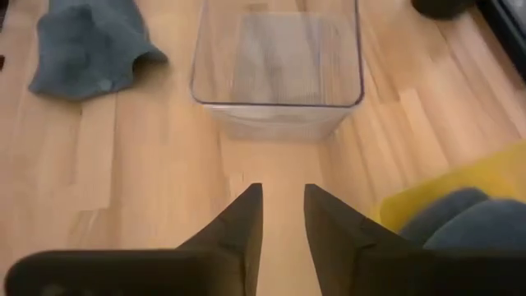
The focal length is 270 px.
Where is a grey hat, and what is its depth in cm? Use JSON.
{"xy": [94, 41], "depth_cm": 34.9}
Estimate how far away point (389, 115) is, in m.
0.334
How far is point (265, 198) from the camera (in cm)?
30.5
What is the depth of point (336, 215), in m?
0.077
